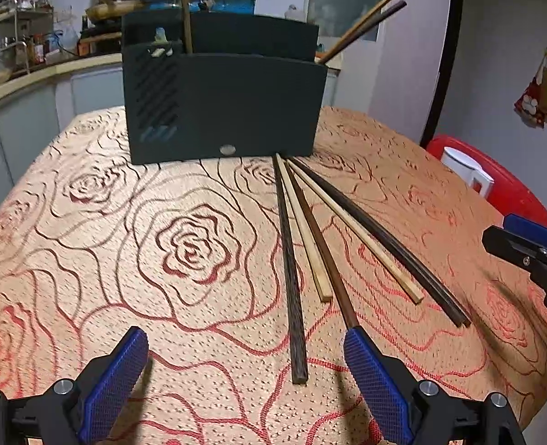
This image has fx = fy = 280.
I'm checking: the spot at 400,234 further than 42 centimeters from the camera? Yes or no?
no
